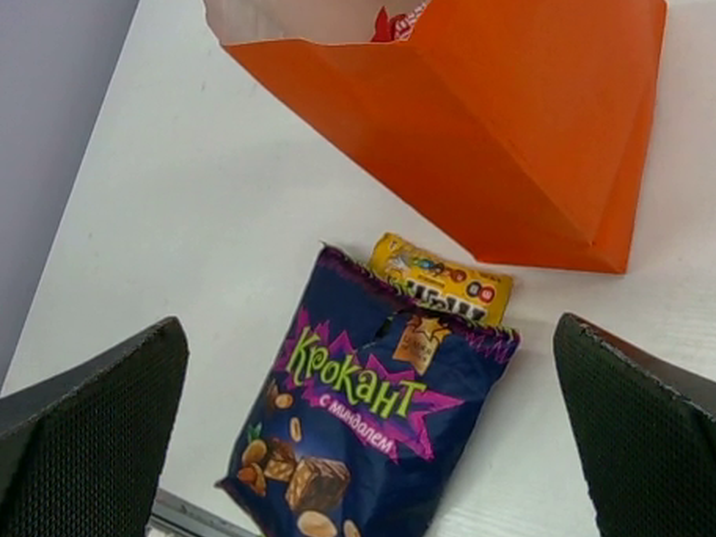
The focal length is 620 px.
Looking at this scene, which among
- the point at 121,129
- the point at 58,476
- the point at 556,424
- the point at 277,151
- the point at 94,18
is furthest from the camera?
the point at 94,18

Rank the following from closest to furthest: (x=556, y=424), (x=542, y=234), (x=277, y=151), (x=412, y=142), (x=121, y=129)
(x=412, y=142)
(x=542, y=234)
(x=556, y=424)
(x=277, y=151)
(x=121, y=129)

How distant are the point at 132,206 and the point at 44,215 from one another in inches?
7.98

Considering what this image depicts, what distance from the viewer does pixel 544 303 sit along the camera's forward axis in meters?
0.43

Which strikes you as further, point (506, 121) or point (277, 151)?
point (277, 151)

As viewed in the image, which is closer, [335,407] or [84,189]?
[335,407]

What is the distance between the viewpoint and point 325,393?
0.45 metres

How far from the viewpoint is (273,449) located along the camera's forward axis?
45.8 centimetres

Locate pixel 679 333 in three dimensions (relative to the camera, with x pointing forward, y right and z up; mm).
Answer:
(375, 198, -40)

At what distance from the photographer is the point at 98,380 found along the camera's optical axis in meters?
0.10

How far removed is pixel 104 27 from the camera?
2.977 feet

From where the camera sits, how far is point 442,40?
0.729 feet

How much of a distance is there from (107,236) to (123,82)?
0.23 metres

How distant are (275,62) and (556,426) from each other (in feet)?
0.95

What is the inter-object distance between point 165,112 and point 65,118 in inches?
8.29

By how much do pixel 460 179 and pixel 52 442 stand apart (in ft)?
0.86

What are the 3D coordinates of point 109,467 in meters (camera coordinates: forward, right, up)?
(0.107, -0.042, -0.034)

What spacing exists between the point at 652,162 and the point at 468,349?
0.591 feet

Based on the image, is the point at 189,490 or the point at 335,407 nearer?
the point at 335,407

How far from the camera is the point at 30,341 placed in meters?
0.79

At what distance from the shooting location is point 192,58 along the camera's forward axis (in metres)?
0.76

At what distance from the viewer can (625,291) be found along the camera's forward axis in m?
0.40

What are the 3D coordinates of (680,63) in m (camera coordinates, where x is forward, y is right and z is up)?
(0.418, 0.227, 0.144)
